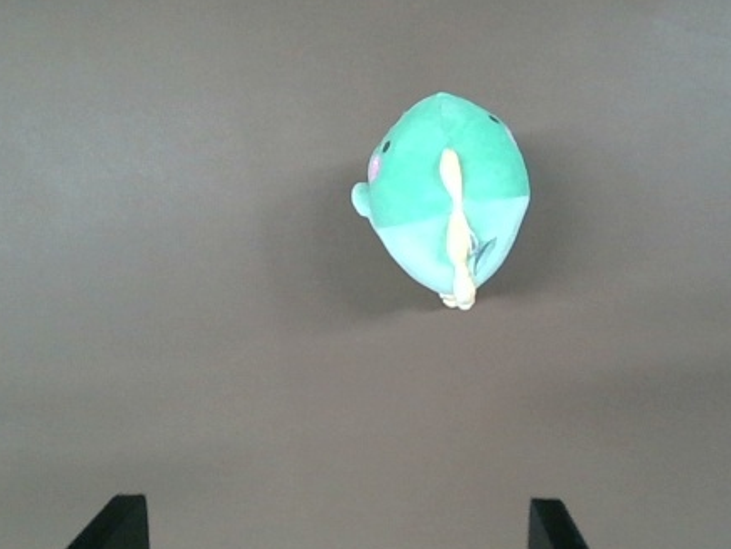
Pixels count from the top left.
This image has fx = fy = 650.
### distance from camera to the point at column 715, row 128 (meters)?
0.532 m

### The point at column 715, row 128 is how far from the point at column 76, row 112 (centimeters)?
55.1 cm

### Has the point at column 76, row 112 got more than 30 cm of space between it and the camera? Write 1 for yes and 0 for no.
1

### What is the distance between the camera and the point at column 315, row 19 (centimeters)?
55.0 cm

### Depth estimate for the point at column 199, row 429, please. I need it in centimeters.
60.4 cm

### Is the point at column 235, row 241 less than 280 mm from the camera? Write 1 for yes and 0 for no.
0

